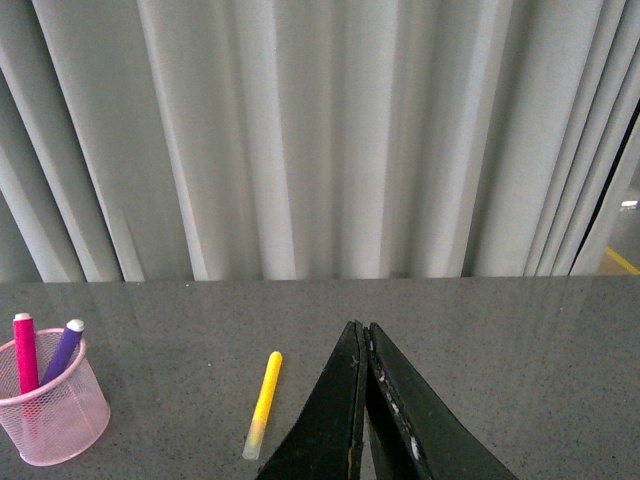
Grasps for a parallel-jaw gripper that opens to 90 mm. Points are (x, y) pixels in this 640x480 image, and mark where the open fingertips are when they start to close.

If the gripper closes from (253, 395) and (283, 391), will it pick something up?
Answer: Yes

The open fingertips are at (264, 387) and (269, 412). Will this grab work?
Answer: No

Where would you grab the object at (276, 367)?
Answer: [[250, 398], [282, 401]]

